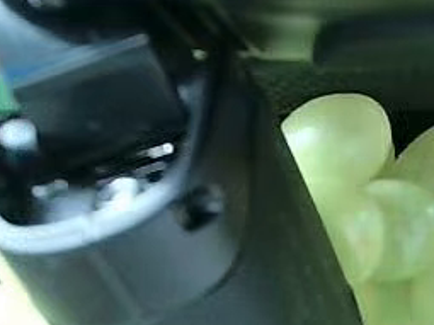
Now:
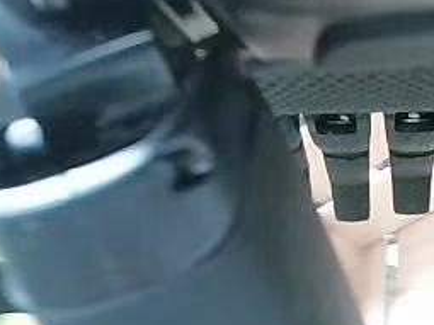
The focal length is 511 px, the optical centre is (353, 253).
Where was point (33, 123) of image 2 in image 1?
on the gripper
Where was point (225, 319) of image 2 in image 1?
moved
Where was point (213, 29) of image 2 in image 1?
on the gripper
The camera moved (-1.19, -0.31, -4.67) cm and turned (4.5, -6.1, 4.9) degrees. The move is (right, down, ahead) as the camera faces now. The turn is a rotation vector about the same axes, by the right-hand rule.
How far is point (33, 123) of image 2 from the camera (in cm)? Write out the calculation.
Same point in image 1: it moves with the camera, so can't triangulate
Depth ≈ 5.4 cm
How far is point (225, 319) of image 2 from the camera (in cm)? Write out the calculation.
Same point in image 1: it moved, so can't triangulate
Depth ≈ 5.9 cm
